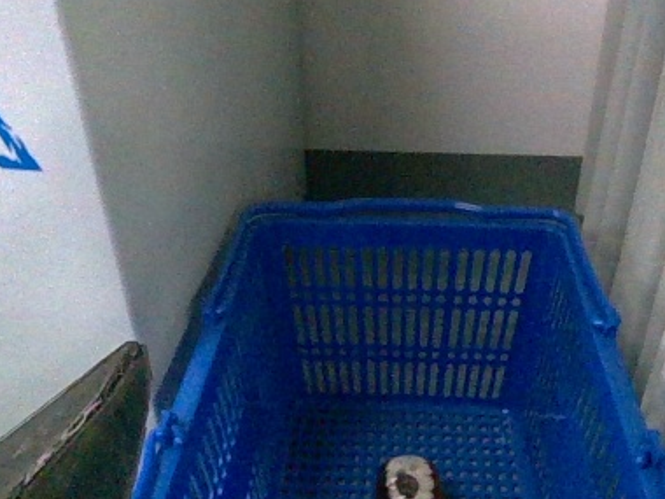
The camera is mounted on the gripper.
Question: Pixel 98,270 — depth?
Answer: The depth is 42.6 centimeters.

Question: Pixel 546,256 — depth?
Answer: The depth is 63.7 centimeters.

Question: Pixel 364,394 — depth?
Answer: The depth is 79.1 centimeters.

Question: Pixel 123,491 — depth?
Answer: The depth is 9.5 centimeters.

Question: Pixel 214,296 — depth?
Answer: The depth is 55.1 centimeters.

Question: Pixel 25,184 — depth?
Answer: The depth is 39.5 centimeters.

